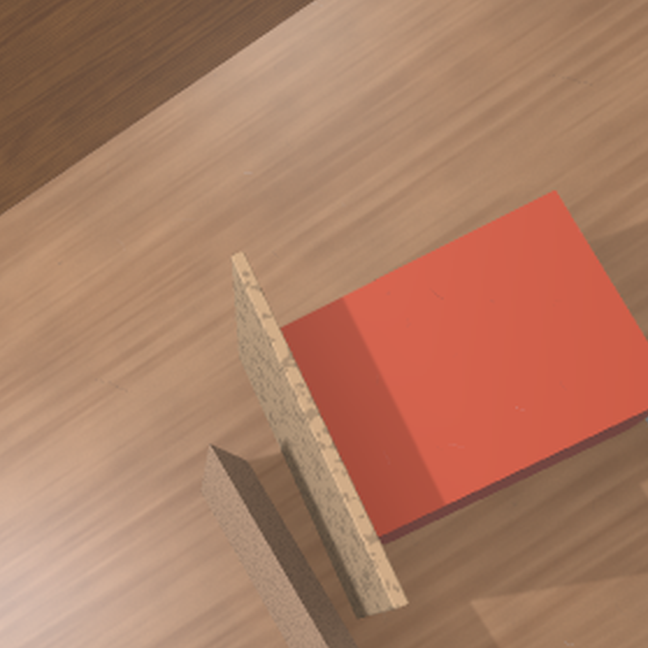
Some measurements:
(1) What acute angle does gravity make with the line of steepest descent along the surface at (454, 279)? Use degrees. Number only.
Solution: 90
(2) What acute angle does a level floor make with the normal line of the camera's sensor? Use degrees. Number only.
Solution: 71
